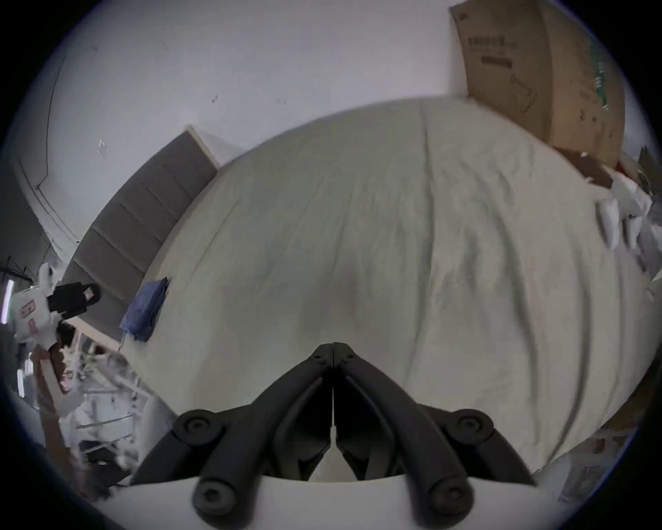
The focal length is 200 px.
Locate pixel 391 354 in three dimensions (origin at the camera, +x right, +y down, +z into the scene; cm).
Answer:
(6.0, 8.8, 17.5)

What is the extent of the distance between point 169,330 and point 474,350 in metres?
0.544

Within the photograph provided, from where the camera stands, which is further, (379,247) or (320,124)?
(320,124)

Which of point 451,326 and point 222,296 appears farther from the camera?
point 222,296

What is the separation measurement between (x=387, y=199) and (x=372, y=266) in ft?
0.417

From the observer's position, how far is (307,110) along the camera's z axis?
77.9 cm

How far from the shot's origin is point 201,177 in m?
0.900

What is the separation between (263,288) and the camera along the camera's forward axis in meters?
0.284

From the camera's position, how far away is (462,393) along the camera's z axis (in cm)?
12.8

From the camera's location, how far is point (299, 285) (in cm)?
26.4

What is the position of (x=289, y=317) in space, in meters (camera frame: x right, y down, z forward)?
(-0.053, 0.067, 0.241)

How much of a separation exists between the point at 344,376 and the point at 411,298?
0.152m

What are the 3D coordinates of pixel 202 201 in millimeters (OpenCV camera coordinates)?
(-583, -290, 734)

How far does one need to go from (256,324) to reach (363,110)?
0.889 metres

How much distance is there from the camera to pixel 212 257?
0.401m

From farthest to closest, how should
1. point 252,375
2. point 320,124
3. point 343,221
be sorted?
point 320,124 > point 343,221 > point 252,375

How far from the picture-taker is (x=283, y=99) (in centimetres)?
72.8

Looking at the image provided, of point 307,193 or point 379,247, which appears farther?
point 307,193

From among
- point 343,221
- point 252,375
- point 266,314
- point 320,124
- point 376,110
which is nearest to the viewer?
point 252,375

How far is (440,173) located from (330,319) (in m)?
0.305

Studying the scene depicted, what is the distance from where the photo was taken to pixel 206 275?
0.371m

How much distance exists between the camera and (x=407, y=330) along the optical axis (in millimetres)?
183

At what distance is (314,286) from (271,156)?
0.651 meters
